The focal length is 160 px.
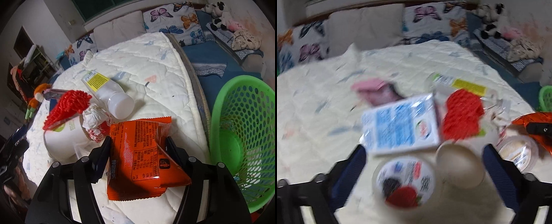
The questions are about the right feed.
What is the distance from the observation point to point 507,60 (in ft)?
3.073

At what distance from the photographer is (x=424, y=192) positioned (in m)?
0.169

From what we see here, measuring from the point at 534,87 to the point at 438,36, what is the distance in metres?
0.823

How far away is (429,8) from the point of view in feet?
3.237

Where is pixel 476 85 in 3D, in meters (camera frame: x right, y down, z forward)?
(0.112, -0.047, 0.264)

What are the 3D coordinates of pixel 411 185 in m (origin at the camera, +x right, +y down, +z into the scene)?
(-0.005, 0.091, 0.178)

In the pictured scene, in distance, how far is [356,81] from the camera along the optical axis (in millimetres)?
373

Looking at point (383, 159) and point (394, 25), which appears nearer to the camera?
point (383, 159)

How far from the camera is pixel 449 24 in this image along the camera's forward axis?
3.453ft

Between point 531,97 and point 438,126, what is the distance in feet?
3.063

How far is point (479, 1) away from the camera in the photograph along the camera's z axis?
132.2cm

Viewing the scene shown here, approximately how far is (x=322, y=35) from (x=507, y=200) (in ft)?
4.235

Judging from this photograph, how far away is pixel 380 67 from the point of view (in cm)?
42.6

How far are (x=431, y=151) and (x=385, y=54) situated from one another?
1.254 feet

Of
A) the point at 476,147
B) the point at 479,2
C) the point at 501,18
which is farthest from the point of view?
the point at 479,2

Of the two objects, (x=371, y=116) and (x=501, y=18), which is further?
(x=501, y=18)

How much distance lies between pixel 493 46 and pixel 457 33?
12.90 inches

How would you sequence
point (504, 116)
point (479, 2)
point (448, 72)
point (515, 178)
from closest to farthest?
point (515, 178) < point (504, 116) < point (448, 72) < point (479, 2)

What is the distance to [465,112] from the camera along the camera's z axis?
0.177 m

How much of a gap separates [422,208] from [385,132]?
10.6 cm

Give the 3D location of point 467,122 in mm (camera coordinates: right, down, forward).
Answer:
(60, 12, 168)

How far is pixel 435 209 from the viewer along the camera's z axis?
0.168 m
